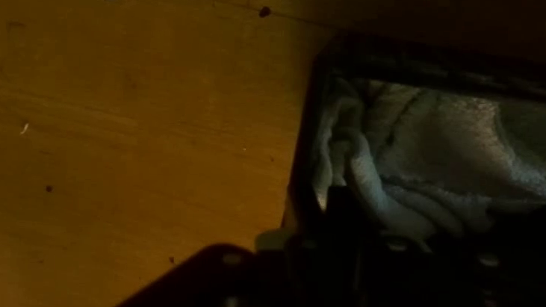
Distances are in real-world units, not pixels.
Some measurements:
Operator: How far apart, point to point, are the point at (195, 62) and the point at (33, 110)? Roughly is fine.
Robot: approximately 11 centimetres
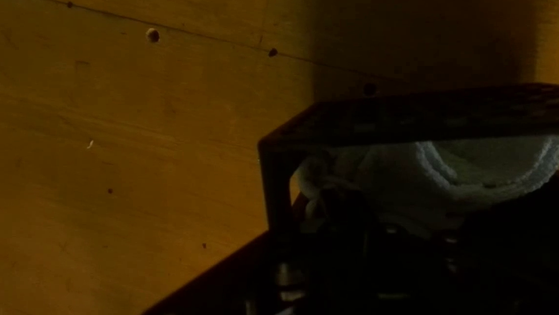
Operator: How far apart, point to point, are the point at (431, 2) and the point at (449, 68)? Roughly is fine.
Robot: approximately 4 centimetres
